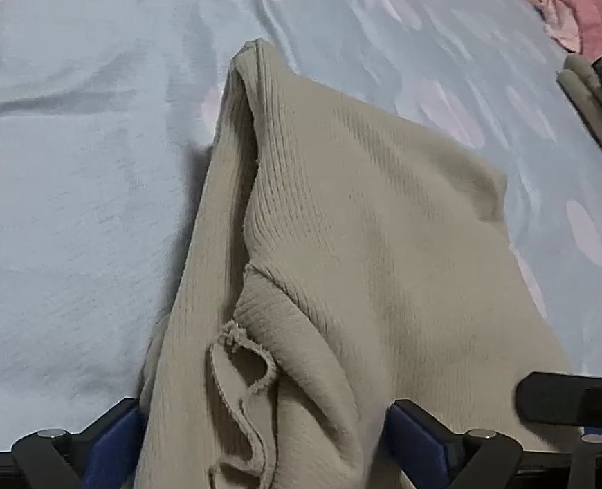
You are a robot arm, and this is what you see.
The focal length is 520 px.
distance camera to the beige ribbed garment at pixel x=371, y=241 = 15.7 cm
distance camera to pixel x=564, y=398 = 16.5 cm
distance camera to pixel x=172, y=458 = 11.6 cm
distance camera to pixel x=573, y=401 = 16.3 cm
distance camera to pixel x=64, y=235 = 15.9 cm
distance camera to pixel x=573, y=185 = 44.6 cm
